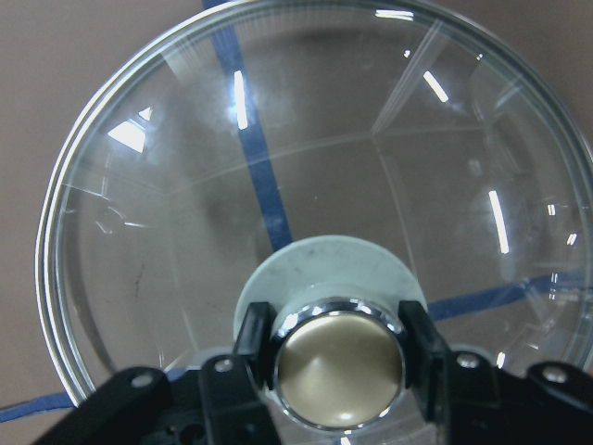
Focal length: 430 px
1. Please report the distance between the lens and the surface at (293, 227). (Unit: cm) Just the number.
20.6
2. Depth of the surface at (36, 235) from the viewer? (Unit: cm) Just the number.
20.9
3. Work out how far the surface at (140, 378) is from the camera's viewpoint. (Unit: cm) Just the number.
10.2
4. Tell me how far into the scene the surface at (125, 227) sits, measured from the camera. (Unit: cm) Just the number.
20.5
